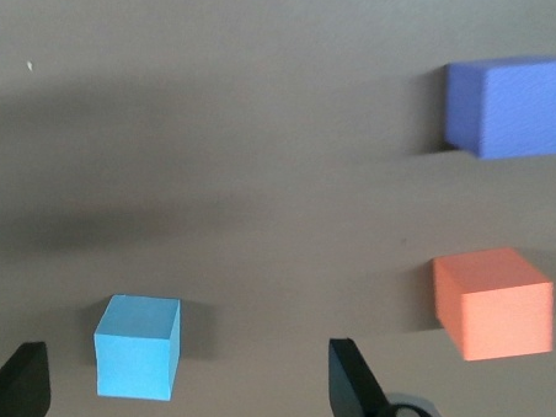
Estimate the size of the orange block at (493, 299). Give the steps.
True size ≈ 8.4 cm
Edges: (488, 250), (500, 357)
Apparent size = √((500 − 488)² + (357 − 250)²) = 108 px
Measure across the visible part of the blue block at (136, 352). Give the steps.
True size ≈ 8.3 cm
Edges: (133, 397), (140, 297)
Apparent size = √((140 − 133)² + (397 − 297)²) = 100 px
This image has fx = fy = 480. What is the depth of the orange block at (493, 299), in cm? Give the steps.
Distance = focal length × true size ÷ apparent size = 480 × 8.4 ÷ 108 = 37.3 cm
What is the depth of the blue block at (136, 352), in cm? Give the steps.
Distance = focal length × true size ÷ apparent size = 480 × 8.3 ÷ 100 = 39.8 cm
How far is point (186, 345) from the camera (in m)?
0.451
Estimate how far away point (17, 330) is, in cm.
45.4
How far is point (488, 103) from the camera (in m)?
0.306
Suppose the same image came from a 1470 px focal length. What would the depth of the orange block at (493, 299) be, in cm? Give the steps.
Distance = focal length × true size ÷ apparent size = 1470 × 8.4 ÷ 108 = 114.3 cm
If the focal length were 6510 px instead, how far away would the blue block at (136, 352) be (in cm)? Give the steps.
Distance = focal length × true size ÷ apparent size = 6510 × 8.3 ÷ 100 = 540.3 cm
